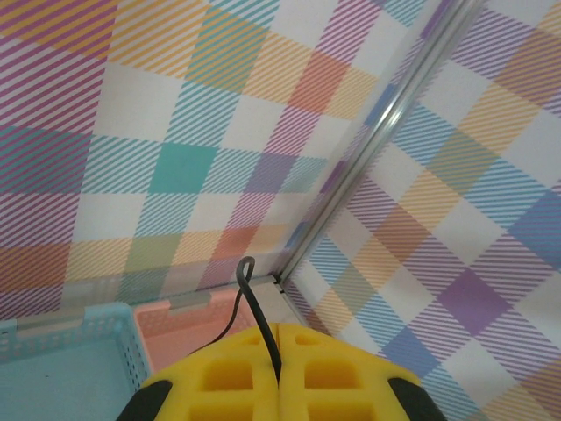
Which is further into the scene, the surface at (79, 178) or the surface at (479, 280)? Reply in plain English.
The surface at (479, 280) sits farther back.
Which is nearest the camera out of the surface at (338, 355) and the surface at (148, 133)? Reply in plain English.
The surface at (338, 355), by the look of it.
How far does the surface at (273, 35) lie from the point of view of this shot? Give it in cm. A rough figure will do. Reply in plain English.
Looks like 44 centimeters.
